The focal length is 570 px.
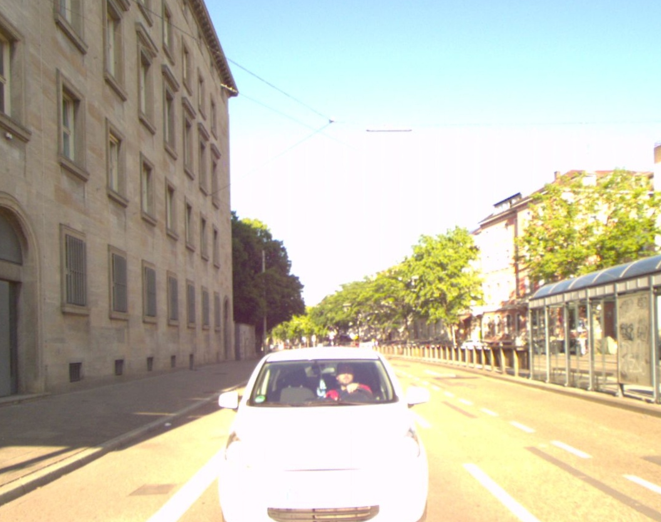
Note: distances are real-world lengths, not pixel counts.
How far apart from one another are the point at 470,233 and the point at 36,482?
222 ft

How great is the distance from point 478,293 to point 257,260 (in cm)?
2431

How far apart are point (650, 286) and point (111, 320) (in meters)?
15.6

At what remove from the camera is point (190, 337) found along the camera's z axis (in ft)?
95.0

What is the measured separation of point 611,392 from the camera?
14.1m

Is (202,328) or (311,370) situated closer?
(311,370)

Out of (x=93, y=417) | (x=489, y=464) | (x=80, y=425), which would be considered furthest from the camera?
(x=93, y=417)

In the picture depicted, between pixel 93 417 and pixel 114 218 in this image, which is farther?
pixel 114 218

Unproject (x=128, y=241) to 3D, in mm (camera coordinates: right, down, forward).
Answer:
(-7314, -592, 20944)

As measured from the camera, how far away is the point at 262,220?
63.3 metres

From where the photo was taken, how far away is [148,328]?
2249cm

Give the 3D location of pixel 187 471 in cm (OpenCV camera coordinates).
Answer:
(-192, 281, 729)

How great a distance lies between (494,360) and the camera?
21.9 meters

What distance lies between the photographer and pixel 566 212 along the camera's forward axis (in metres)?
44.7

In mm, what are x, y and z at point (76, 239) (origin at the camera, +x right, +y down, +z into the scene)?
(-7334, -538, 16763)

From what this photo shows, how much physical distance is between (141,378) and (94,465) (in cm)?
1416

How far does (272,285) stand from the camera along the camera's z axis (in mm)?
54128

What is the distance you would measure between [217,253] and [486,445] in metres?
30.9

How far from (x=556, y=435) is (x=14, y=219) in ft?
41.2

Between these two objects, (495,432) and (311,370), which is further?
(495,432)

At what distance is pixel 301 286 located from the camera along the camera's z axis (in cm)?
6331

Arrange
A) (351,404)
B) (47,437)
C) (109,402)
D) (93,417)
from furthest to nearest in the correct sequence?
(109,402), (93,417), (47,437), (351,404)

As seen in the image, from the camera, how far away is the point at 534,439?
8716mm
